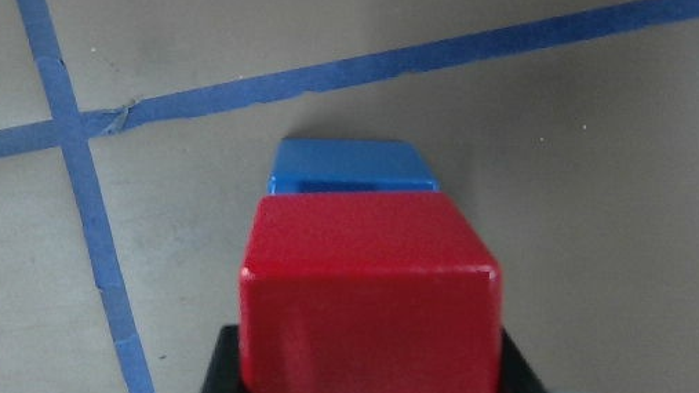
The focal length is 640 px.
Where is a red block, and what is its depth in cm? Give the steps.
Location: (370, 291)
Edge pixels: (240, 324), (499, 324)
Apparent size = 499 − 240 = 259 px
Actual size ≈ 5.1 cm
Depth = focal length × actual size ÷ apparent size = 640 × 5.1 ÷ 259 = 12.6 cm
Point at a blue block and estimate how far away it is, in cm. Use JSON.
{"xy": [312, 164], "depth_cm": 19.8}
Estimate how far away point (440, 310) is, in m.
0.126
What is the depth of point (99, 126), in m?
0.231
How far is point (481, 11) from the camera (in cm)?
22.1
